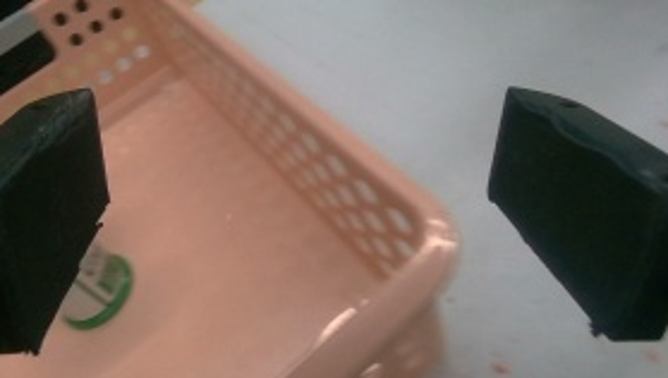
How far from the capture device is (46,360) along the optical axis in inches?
8.99

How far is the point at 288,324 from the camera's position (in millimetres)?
213

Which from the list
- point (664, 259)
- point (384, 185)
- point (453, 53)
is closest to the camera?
point (664, 259)

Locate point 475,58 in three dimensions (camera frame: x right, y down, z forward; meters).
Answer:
(0.073, -0.068, 0.277)

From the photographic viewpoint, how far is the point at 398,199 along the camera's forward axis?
0.456ft

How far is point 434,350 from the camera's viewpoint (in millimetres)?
181

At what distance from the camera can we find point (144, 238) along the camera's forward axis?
0.846ft

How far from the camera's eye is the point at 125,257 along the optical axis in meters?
0.253

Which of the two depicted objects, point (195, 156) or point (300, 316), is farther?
point (195, 156)

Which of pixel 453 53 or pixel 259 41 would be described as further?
pixel 259 41

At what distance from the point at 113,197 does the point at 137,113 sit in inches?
2.69

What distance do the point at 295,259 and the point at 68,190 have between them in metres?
0.152

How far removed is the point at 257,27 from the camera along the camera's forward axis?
349 mm

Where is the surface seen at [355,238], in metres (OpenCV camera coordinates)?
(0.008, 0.019, 0.205)

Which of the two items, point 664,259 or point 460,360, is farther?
point 460,360

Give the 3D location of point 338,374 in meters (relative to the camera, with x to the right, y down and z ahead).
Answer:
(0.001, 0.039, 0.114)

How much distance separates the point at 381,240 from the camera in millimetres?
173

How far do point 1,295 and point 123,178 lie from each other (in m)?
0.236

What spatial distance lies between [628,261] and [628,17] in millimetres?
235

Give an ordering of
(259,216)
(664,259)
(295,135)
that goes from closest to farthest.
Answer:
(664,259), (295,135), (259,216)

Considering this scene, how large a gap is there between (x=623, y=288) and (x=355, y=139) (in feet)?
0.281

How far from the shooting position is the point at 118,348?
0.223 m
